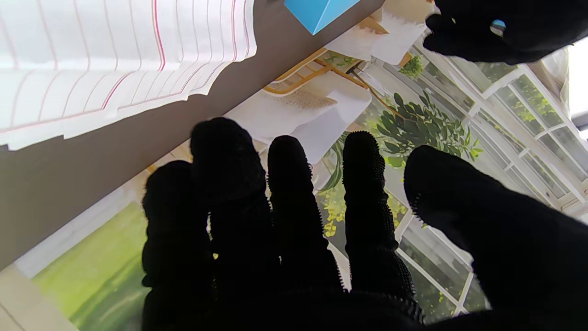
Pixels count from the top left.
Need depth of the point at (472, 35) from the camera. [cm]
26.3 cm
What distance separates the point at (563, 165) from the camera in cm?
78.4 cm
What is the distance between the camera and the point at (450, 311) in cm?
47.7 cm
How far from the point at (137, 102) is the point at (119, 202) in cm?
24.9 cm
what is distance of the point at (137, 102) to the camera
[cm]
27.1 cm
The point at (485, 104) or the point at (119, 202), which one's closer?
the point at (119, 202)
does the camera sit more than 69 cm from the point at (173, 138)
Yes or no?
no
